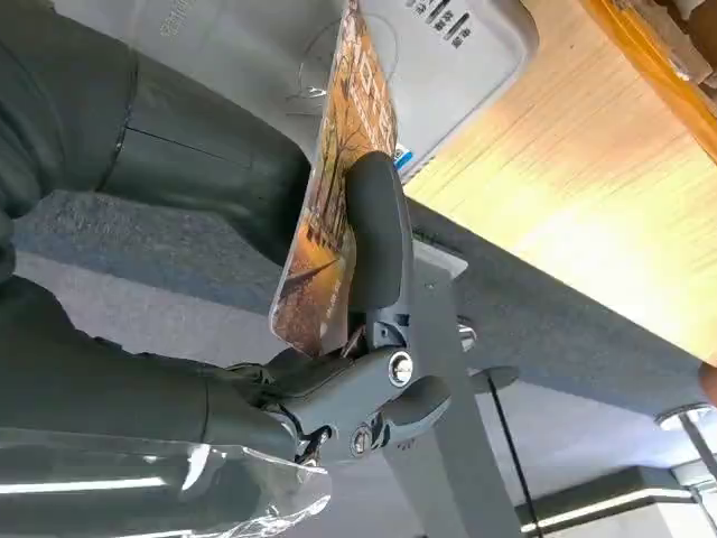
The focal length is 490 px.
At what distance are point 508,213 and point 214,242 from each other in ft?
3.823

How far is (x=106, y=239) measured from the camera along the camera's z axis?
1251 millimetres

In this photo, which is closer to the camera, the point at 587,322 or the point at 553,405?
the point at 587,322

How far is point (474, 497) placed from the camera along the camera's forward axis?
3.516ft

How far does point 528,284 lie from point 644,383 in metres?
1.578

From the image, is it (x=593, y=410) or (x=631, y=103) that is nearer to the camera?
(x=631, y=103)

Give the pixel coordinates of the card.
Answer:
[332, 213]

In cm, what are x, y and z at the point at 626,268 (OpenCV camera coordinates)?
(17.3, 0.0, 31.4)

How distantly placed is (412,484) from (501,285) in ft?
2.671

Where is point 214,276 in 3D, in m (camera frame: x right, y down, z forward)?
(-0.429, 0.022, 1.436)

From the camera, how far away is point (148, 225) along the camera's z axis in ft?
4.051

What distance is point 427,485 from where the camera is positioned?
1.100 metres

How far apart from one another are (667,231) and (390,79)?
22.6cm

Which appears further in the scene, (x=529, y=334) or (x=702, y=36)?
(x=529, y=334)

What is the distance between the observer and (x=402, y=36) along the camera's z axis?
14.1 centimetres

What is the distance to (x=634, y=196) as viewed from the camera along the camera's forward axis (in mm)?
261

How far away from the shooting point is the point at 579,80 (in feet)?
0.649

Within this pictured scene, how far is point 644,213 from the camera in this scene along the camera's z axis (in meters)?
0.274

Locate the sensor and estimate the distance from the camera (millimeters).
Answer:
(445, 57), 148 millimeters
